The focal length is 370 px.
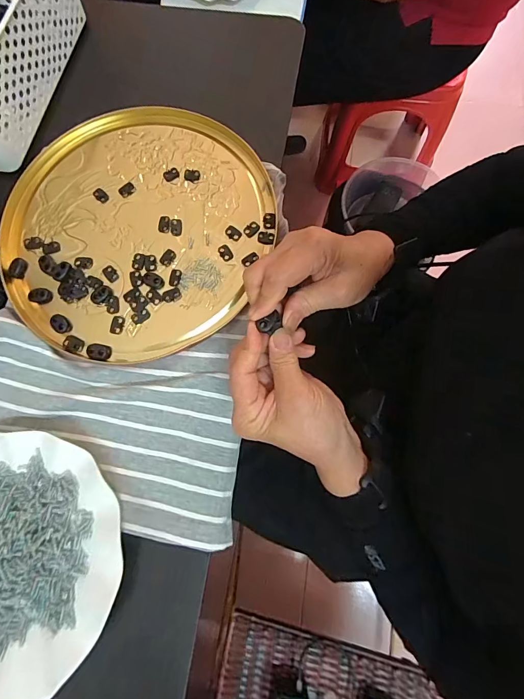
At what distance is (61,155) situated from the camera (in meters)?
0.399

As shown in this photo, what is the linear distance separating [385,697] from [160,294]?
29.43 inches

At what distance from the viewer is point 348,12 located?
585mm

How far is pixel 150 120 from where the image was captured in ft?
1.326

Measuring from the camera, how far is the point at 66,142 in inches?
15.73

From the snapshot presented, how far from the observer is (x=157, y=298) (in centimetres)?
38.2

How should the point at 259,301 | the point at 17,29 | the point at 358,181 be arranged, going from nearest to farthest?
the point at 259,301
the point at 17,29
the point at 358,181

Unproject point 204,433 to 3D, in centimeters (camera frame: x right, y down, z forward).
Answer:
(-5.4, 7.0, 36.9)

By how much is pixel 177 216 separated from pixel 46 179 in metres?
0.163

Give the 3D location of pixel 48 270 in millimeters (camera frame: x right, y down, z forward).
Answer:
(-229, -88, 384)

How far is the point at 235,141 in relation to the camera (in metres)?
0.395

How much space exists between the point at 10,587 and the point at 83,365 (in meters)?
0.176

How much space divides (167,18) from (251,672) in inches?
41.60

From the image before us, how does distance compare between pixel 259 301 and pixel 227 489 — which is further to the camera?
pixel 227 489

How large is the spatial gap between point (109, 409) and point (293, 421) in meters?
0.186

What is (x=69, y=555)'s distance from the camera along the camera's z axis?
35.1cm

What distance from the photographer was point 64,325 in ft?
1.242

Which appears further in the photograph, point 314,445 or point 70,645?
point 70,645

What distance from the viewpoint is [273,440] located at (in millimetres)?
311

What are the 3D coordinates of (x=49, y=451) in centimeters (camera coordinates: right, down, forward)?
(-18.9, 8.3, 35.3)

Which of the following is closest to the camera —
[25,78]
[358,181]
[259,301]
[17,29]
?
[259,301]

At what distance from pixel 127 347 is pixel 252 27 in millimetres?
483
